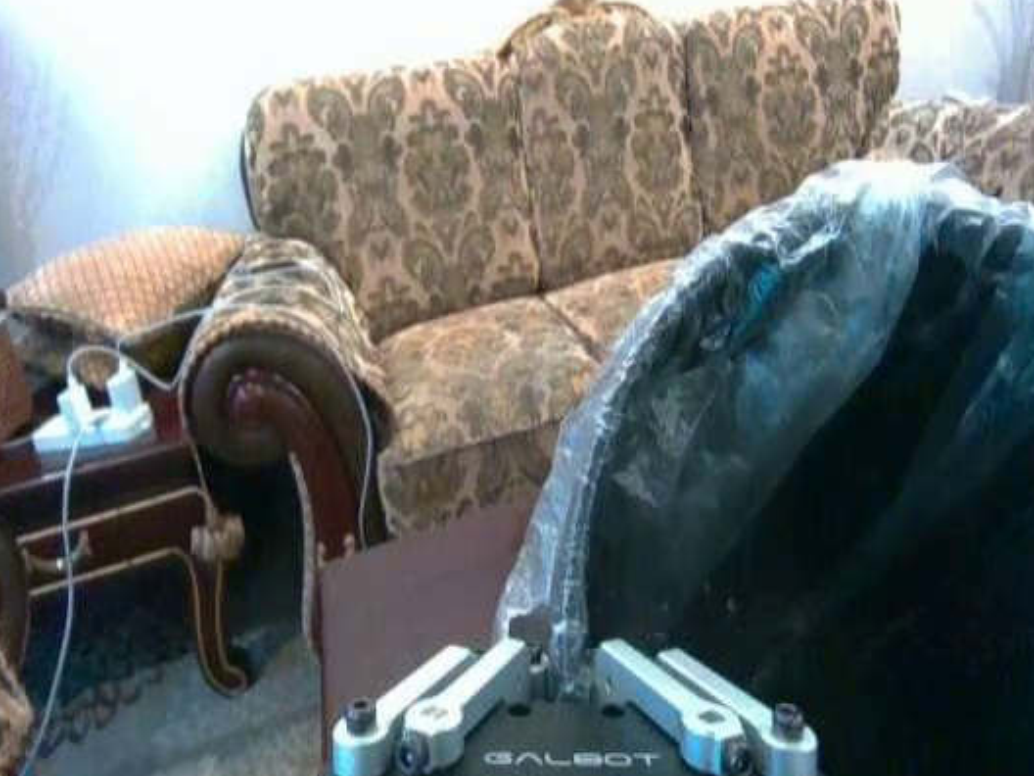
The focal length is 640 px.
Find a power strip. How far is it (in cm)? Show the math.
Position in the image: (126, 422)
Edges: (31, 435), (141, 397)
Span in the image = sqrt((141 - 31)^2 + (435 - 397)^2) = 116 px
Real span: about 23.0 cm
Depth = focal length * real span / span in the image = 640 * 23.0 / 116 = 126.9 cm
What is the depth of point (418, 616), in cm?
78.9
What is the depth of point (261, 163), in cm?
167.4
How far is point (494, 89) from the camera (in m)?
1.811
